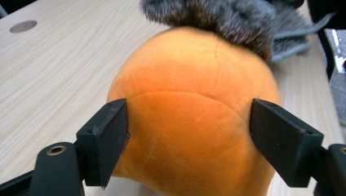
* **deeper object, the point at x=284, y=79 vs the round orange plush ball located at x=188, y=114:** The point at x=284, y=79.
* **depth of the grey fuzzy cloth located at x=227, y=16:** 0.10 m.
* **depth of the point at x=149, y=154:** 0.09 m.
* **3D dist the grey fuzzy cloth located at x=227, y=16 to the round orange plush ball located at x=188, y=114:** 0.06 m.
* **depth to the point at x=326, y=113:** 0.18 m.
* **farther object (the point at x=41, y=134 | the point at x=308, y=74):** The point at x=308, y=74.
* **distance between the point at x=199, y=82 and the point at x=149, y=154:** 0.04 m.
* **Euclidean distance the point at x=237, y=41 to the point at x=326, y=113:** 0.15 m.
